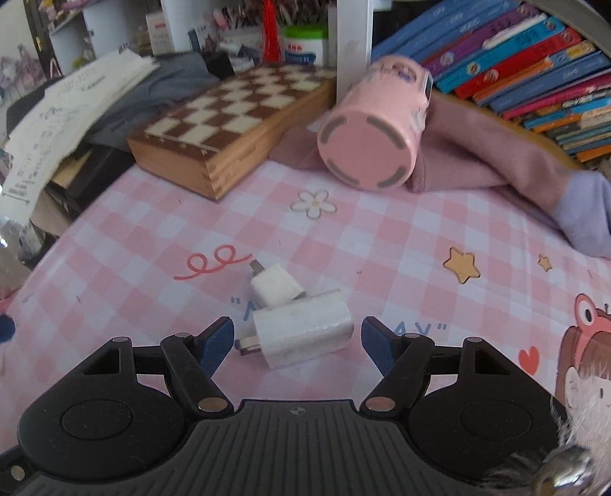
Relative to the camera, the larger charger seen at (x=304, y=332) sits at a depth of 14.3 cm.
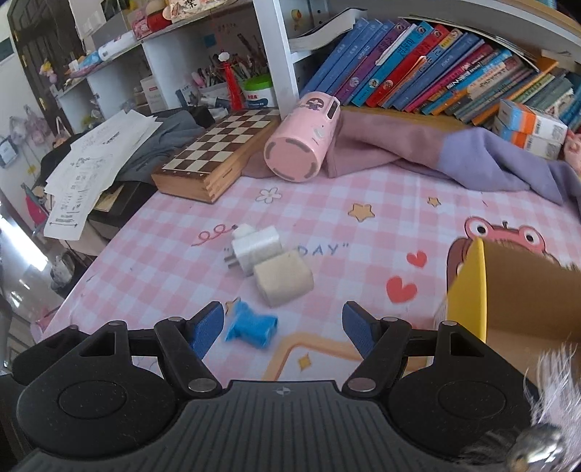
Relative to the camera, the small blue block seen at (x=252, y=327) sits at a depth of 24.5 cm.
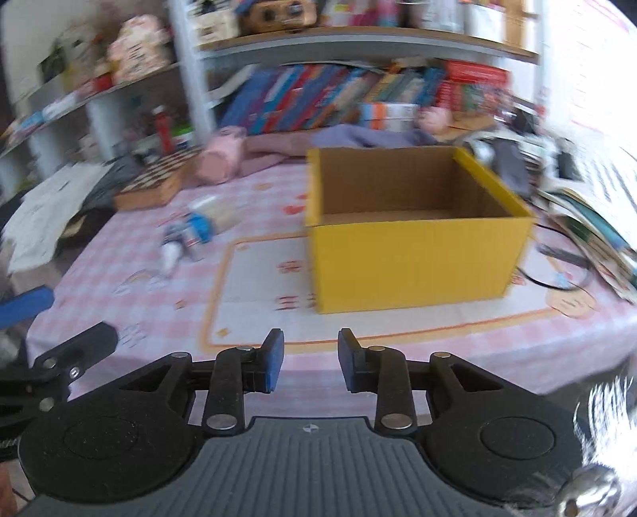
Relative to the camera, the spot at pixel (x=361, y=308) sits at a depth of 32.9 cm.
